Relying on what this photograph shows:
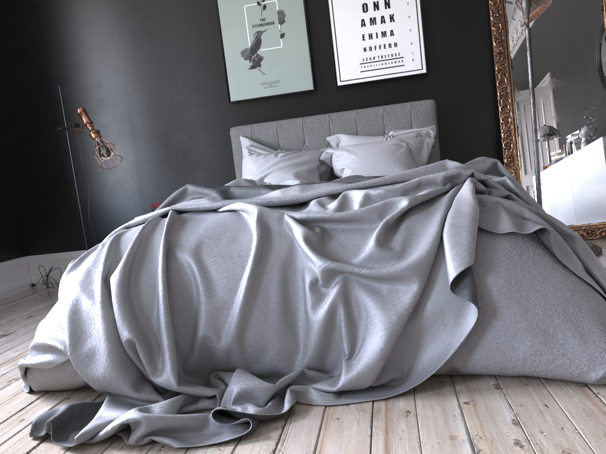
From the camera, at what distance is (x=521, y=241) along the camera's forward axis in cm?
192

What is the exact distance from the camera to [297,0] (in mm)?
4523

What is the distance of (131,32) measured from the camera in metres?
4.83

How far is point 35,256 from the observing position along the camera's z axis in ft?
17.3

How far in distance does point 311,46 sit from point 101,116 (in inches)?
82.3

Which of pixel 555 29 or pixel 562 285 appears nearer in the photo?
pixel 562 285

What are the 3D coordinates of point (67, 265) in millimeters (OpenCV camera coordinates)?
(-2346, 281, 5220)

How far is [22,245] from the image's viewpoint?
17.3 feet

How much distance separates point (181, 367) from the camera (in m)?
2.00

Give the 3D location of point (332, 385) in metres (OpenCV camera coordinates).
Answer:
(0.10, 0.52, 1.84)

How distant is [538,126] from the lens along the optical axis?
14.1 ft

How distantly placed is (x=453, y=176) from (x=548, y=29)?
2.89 metres

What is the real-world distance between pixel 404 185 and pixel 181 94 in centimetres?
330

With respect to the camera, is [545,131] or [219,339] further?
[545,131]

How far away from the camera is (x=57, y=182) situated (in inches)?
202

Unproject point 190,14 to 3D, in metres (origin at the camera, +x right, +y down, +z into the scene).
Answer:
(-1.02, -2.01, 4.73)

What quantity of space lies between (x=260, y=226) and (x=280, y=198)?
0.96 feet

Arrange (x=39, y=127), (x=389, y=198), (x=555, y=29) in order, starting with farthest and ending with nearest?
(x=39, y=127) → (x=555, y=29) → (x=389, y=198)

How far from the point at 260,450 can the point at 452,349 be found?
2.38 ft

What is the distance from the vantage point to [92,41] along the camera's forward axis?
4.90m

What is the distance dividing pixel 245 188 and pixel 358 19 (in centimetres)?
254

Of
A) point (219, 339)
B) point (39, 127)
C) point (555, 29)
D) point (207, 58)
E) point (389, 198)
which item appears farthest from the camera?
point (39, 127)

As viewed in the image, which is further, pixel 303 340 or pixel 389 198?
pixel 389 198
